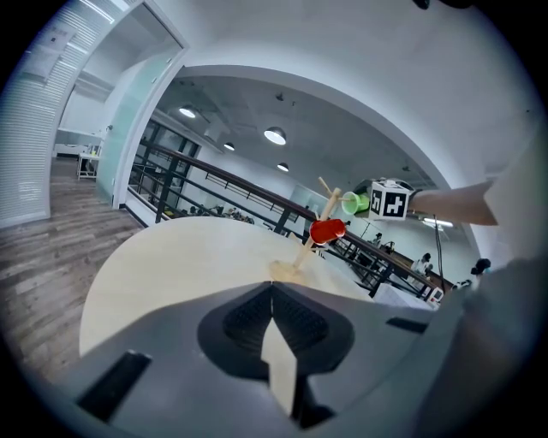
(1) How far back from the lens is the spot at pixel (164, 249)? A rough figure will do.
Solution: The camera is 27 cm from the spot at pixel (164, 249).
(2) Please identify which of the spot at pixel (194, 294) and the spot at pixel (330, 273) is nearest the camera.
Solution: I'd say the spot at pixel (194, 294).
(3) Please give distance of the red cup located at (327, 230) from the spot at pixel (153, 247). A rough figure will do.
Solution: About 45 cm apart.
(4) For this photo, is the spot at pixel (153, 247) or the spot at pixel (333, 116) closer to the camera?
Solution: the spot at pixel (153, 247)
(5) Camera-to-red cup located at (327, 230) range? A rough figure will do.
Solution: I'd say 32 cm.
